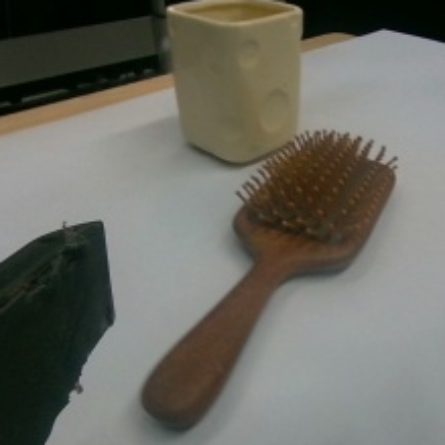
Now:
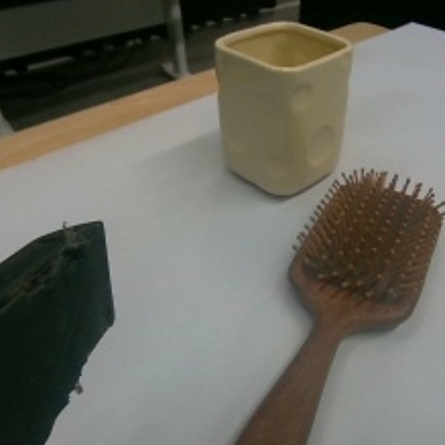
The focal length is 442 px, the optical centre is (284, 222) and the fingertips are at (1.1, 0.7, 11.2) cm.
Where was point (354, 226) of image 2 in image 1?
[298, 169]
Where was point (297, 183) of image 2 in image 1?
[252, 148]
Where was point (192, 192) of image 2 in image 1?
[150, 163]
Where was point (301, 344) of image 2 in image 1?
[239, 281]
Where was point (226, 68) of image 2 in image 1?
[177, 32]
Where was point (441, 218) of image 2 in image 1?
[393, 170]
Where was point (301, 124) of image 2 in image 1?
[251, 84]
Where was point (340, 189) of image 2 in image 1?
[289, 145]
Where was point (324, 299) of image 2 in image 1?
[265, 241]
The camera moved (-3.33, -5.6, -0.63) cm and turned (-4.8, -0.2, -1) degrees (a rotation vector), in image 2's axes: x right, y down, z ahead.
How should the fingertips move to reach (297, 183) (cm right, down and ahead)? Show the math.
In image 1: (252, 148)
Lens distortion: small
Without the rotation = (252, 148) rotated by (4.8, 0.2, 1) degrees = (255, 109)
Shift in y = 109 - 183 = -74 px
Pixels from centre = 109 - 222 = -113 px
Depth = (focal length * move down - pixels from centre * move ahead) / shift = (442 * (-5.6) - (-113) * (-0.63)) / (-74) = (-2475.2 - 71.19) / (-74) = -2546.39 / (-74) = 34.4 cm
Right of the camera = (x - centre x) * depth / focal length = (297 - 284) * 34.4 / 442 = 1.0 cm
Down from the camera = (y - centre y) * depth / focal length = (183 - 222) * 34.4 / 442 = -3.0 cm
From the fingertips = (right, down, depth) - fingertips = (1.0, -3.0, 34.4) - (1.1, 0.7, 11.2) = (-0.1, -3.7, 23.2) cm
Is that point where the fingertips would close? no
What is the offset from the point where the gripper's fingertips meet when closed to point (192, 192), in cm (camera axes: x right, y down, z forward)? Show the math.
In image 1: (150, 163)
Lens distortion: small
Without the rotation = (150, 163) rotated by (4.8, 0.2, 1) degrees = (151, 123)
Shift in y = 123 - 192 = -69 px
Pixels from centre = 123 - 222 = -99 px
Depth = (focal length * move down - pixels from centre * move ahead) / shift = (442 * (-5.6) - (-99) * (-0.63)) / (-69) = (-2475.2 - 62.37) / (-69) = -2537.57 / (-69) = 36.8 cm
Right of the camera = (x - centre x) * depth / focal length = (192 - 284) * 36.8 / 442 = -7.7 cm
Down from the camera = (y - centre y) * depth / focal length = (192 - 222) * 36.8 / 442 = -2.5 cm
From the fingertips = (right, down, depth) - fingertips = (-7.7, -2.5, 36.8) - (1.1, 0.7, 11.2) = (-8.8, -3.2, 25.6) cm
Is that point where the fingertips would close? no
